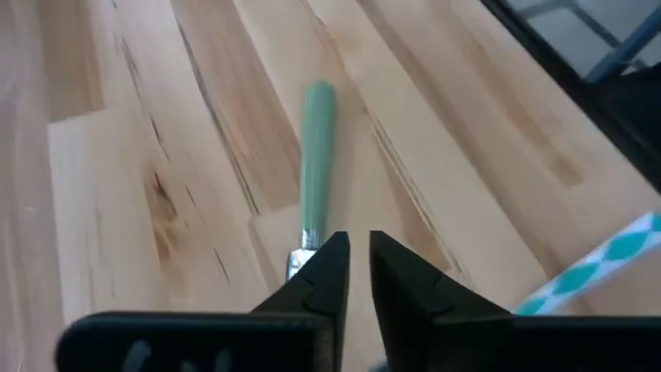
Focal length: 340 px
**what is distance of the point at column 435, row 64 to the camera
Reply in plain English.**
In this image, the depth of the point at column 435, row 64 is roughly 21.0 centimetres.

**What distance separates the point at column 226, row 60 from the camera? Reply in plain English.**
Measured from the camera, the point at column 226, row 60 is 20.2 centimetres away.

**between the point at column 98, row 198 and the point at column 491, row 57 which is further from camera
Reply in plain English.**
Between the point at column 98, row 198 and the point at column 491, row 57, the greater distance from the camera belongs to the point at column 491, row 57.

